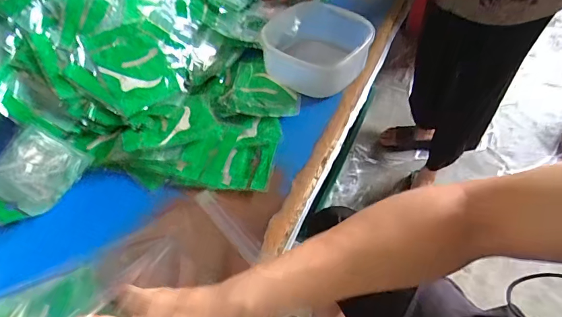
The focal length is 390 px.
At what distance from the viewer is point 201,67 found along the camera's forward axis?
0.677 meters

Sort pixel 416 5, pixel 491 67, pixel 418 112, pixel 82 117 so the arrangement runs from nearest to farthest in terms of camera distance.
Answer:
pixel 82 117, pixel 416 5, pixel 491 67, pixel 418 112

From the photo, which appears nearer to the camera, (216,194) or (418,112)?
(216,194)

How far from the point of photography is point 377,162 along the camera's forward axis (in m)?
1.437

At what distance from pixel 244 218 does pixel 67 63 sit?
0.352 m

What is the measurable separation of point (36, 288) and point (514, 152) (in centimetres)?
145.6

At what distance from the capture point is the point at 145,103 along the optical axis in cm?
60.2

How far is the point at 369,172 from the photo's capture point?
1420 millimetres

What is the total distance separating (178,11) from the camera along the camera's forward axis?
2.230ft

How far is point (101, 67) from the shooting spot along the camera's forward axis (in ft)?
1.902

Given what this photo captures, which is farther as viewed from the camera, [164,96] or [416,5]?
[416,5]

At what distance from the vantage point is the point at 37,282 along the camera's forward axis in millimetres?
430

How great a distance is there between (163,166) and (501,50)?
0.952 metres

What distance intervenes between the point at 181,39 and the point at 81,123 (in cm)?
21.7

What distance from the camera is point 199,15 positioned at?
2.280ft

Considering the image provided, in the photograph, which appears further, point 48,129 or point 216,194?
point 48,129

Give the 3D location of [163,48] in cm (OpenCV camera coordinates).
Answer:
(-19.5, -18.2, 64.0)

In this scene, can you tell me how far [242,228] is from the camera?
0.474 m

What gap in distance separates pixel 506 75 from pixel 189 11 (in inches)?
35.62

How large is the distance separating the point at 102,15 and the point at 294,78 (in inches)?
12.48

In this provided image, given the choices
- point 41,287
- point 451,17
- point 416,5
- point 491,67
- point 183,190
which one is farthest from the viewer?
point 491,67

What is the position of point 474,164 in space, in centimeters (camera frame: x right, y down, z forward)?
(66.0, 2.1, 134.7)

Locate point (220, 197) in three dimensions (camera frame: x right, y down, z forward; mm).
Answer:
(-78, 49, 499)
